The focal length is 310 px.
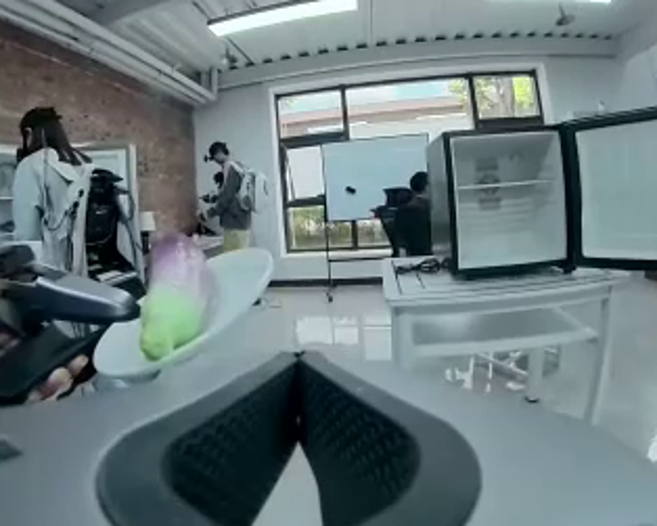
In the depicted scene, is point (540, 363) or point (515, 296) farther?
point (540, 363)

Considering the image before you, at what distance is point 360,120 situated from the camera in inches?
150.60

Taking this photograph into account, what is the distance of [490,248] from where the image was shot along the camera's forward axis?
1.177 meters

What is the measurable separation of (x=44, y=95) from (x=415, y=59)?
390.1 cm

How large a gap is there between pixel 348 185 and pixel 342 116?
1.103 m

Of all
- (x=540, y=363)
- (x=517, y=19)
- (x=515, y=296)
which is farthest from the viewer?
(x=517, y=19)

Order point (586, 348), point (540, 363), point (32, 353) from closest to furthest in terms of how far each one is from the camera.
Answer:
point (32, 353)
point (540, 363)
point (586, 348)

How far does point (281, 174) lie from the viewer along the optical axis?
3919 millimetres

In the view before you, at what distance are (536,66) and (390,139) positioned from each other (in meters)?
2.343

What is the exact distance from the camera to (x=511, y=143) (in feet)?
3.223

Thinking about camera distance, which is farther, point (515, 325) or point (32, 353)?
point (515, 325)

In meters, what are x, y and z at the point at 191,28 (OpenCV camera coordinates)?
(-1.350, -2.279, 2.404)

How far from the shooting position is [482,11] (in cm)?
250.7

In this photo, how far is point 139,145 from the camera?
2.838m

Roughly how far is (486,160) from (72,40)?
118.40 inches

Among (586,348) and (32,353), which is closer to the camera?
(32,353)

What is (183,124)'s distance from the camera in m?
3.593

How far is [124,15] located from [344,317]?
3.248m

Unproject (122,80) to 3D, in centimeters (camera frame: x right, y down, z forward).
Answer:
(-209.3, -178.1, 246.4)

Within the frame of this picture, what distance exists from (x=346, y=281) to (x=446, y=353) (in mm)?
2809

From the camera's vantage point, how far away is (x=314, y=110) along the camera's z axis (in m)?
3.819

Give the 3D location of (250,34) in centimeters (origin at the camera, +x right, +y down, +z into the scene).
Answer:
(-81.7, -239.3, 272.8)

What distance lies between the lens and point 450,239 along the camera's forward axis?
39.13 inches
